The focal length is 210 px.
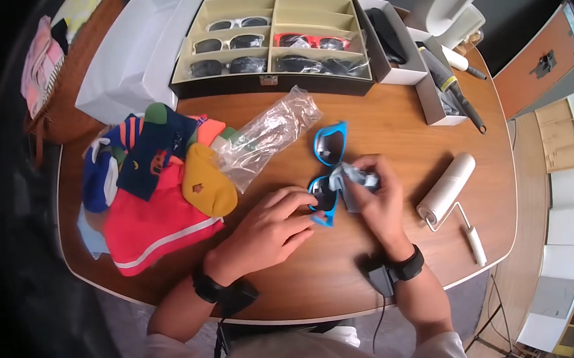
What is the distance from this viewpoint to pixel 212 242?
0.308 m

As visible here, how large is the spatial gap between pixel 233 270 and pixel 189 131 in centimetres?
19.8

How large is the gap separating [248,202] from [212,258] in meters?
0.101

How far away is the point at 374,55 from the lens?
1.033 ft

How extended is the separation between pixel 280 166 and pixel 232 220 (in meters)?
0.110

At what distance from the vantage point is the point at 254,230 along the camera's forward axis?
247 mm

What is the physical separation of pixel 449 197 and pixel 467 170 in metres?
0.076

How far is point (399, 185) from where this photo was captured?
24.4cm

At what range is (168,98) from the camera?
28.0 centimetres

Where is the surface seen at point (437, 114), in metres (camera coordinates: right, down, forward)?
(0.274, -0.121, 0.294)

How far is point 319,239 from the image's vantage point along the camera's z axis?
0.307m

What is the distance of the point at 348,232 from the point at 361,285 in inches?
3.88

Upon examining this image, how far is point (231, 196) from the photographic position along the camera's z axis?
299mm

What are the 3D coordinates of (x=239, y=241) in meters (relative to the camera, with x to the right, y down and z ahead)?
(-0.061, 0.078, 0.248)

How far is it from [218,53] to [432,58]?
417 mm

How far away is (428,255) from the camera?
0.969ft

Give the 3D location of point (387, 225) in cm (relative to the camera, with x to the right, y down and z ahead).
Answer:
(13.2, 6.3, 24.6)

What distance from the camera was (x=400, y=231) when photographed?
0.820 ft
